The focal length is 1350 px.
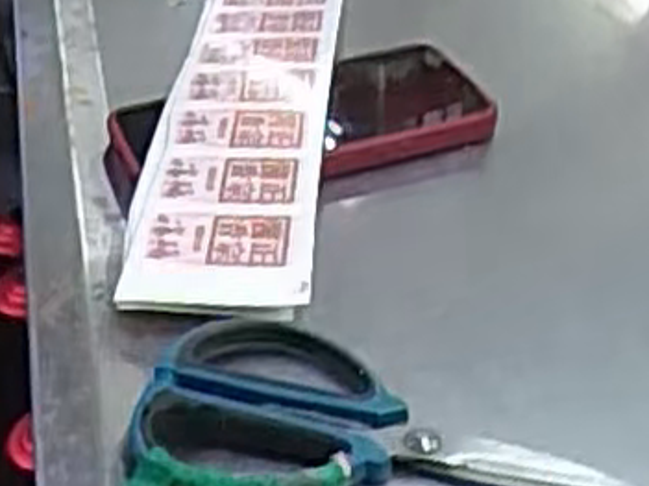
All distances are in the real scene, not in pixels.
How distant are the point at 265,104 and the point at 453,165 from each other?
0.092 m

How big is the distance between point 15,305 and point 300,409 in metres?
0.824

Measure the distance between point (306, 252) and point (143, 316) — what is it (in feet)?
0.235

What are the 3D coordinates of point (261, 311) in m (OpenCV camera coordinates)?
(-0.024, 0.026, 0.515)

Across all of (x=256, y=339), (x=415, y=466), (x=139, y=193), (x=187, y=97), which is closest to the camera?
(x=415, y=466)

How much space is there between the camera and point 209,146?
0.604 metres

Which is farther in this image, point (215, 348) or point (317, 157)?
point (317, 157)

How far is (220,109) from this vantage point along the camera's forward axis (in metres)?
0.634

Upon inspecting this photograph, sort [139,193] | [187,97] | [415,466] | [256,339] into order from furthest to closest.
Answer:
[187,97]
[139,193]
[256,339]
[415,466]

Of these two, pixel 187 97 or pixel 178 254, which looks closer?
pixel 178 254

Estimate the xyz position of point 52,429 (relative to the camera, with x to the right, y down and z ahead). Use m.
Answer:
(-0.096, 0.066, 0.472)

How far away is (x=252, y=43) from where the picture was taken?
0.707 m

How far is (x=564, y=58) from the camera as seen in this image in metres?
0.823

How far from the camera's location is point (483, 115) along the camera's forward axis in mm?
631

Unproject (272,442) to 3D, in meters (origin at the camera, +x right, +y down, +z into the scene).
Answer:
(-0.018, 0.067, 0.458)

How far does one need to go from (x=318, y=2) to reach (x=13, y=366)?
585mm

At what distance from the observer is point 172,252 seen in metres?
0.543

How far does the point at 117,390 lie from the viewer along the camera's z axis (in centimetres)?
48.0

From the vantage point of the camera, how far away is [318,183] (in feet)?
1.958

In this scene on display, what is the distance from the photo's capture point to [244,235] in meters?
0.550

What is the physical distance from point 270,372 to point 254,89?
0.200m

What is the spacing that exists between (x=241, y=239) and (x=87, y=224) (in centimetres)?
7.6
